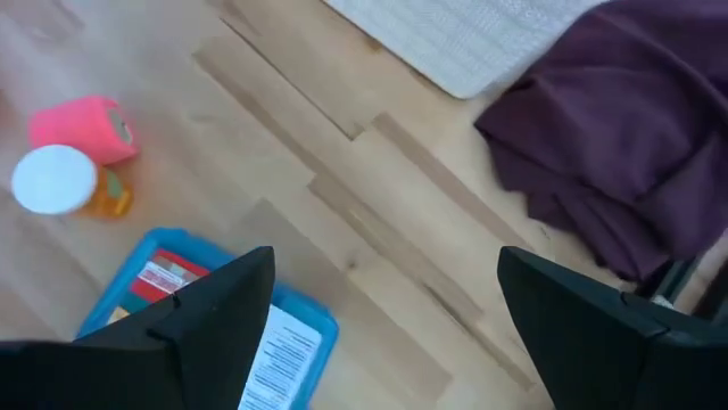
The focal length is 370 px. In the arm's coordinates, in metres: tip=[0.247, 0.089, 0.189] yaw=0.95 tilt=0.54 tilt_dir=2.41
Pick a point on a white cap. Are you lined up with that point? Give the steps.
White cap: at (54, 174)
Going straight down, the gripper lands at: (360, 270)
Gap right in the image: about -0.198 m
Gap up in the image: about 0.058 m
Image right, in the arm's axes = (cos(yaw), sin(yaw)) = (cos(0.95), sin(0.95)) = (0.582, 0.813)
Image up, in the arm's axes = (-sin(yaw), cos(yaw)) = (-0.813, 0.582)
Move = gap right * image right + gap up * image up = -0.198 * (0.582, 0.813) + 0.058 * (-0.813, 0.582) = (-0.162, -0.127) m
New position = tip + move = (0.247, 0.089) + (-0.162, -0.127) = (0.085, -0.038) m
Distance to move = sqrt((-0.162)^2 + (-0.127)^2) = 0.206 m
Lined up (within 0.02 m)? 0.206 >= 0.02, so no
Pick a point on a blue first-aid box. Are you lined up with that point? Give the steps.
Blue first-aid box: at (171, 239)
Going straight down, the gripper lands at: (360, 270)
Gap right in the image: about -0.134 m
Gap up in the image: about 0.020 m
Image right, in the arm's axes = (cos(yaw), sin(yaw)) = (cos(0.95), sin(0.95)) = (0.582, 0.813)
Image up, in the arm's axes = (-sin(yaw), cos(yaw)) = (-0.813, 0.582)
Move = gap right * image right + gap up * image up = -0.134 * (0.582, 0.813) + 0.020 * (-0.813, 0.582) = (-0.094, -0.097) m
New position = tip + move = (0.247, 0.089) + (-0.094, -0.097) = (0.153, -0.008) m
Distance to move = sqrt((-0.094)^2 + (-0.097)^2) = 0.135 m
Lined up (within 0.02 m)? 0.135 >= 0.02, so no
